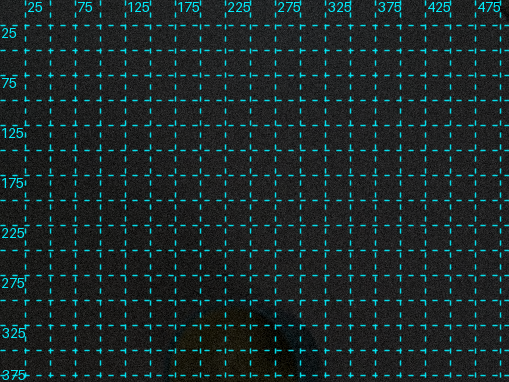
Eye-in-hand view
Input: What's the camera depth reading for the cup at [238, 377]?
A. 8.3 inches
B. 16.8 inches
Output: B. 16.8 inches
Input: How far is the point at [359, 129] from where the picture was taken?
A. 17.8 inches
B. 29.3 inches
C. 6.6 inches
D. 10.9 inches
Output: A. 17.8 inches
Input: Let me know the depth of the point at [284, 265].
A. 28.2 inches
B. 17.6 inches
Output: B. 17.6 inches
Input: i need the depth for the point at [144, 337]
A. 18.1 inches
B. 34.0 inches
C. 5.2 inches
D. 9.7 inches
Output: A. 18.1 inches
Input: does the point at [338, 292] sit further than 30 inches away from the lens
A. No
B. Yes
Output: A. No
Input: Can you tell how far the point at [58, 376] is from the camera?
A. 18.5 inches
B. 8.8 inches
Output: A. 18.5 inches
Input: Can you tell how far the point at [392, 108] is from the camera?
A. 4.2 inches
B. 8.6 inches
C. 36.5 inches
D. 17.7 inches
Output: D. 17.7 inches
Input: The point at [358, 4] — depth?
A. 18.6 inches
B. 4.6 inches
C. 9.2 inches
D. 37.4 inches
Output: A. 18.6 inches
